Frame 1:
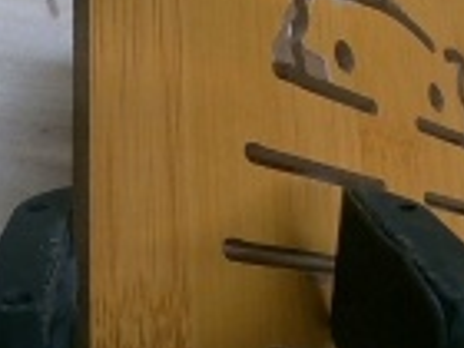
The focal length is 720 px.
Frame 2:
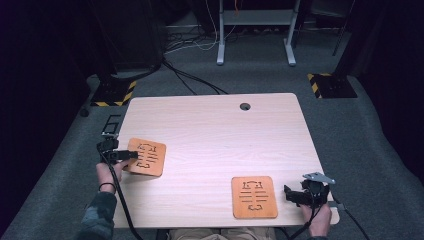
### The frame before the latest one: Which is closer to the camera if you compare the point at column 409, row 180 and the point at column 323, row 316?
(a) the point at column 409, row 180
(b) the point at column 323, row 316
(b) the point at column 323, row 316

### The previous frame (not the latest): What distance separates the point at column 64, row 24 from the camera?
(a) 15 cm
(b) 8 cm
(a) 15 cm

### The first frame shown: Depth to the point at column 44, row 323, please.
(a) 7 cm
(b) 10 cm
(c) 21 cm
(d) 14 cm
(a) 7 cm

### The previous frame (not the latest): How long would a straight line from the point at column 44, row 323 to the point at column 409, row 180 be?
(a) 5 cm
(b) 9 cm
(b) 9 cm

